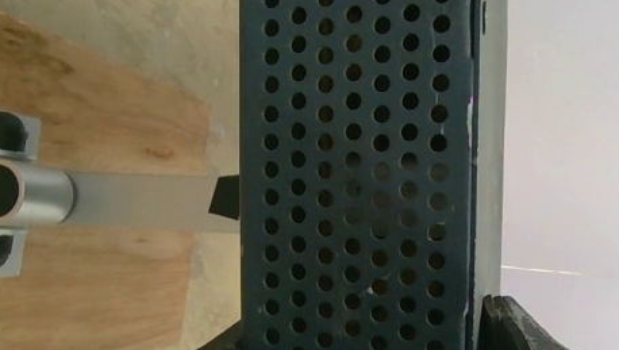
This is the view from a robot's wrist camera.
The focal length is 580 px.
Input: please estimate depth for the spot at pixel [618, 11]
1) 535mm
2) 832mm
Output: 1) 535mm
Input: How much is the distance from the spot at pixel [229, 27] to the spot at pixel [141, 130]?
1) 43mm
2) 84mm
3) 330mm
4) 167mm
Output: 4) 167mm
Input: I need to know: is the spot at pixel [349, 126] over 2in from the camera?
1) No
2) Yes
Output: 2) Yes
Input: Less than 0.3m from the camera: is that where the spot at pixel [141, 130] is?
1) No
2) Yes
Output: 1) No
